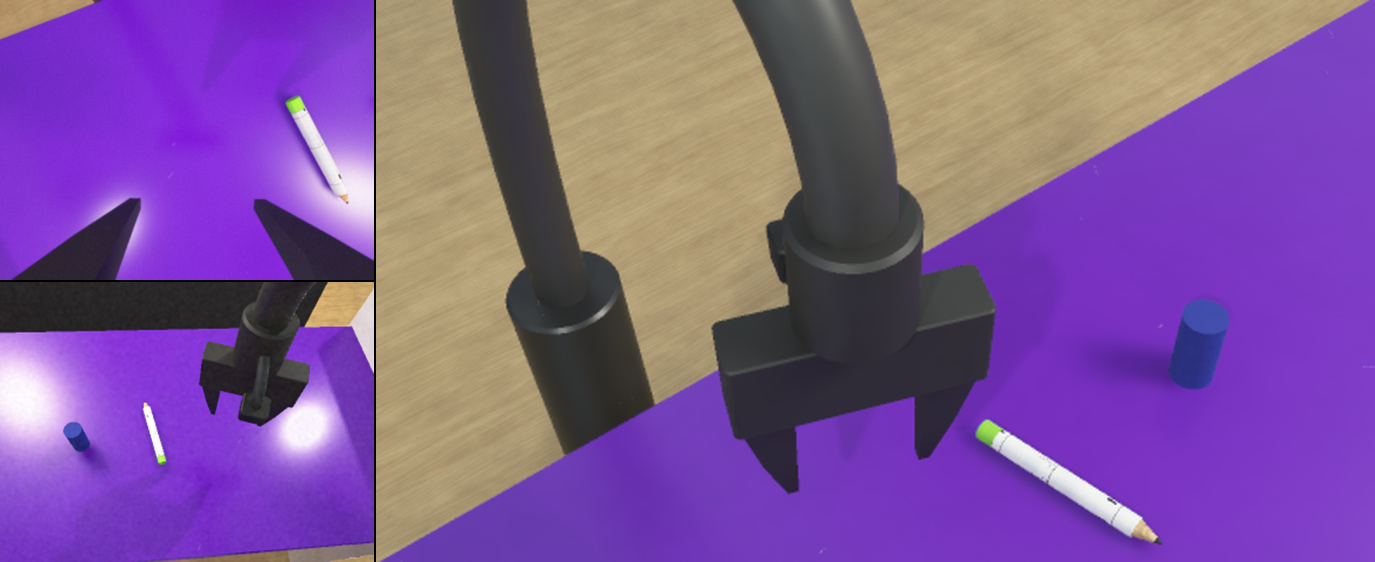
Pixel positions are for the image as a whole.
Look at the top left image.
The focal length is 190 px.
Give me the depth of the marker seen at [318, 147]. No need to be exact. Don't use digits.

Twenty-two centimetres.

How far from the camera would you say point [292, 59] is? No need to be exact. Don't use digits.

Twenty-two centimetres.

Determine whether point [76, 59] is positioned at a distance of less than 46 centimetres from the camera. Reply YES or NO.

YES.

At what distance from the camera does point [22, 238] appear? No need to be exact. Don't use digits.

Twenty-five centimetres.

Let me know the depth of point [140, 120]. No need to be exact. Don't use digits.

Twenty-three centimetres.

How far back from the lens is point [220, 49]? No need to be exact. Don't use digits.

Twenty-two centimetres.

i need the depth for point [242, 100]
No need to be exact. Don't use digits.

Twenty-three centimetres.

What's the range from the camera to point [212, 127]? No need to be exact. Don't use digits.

Twenty-three centimetres.

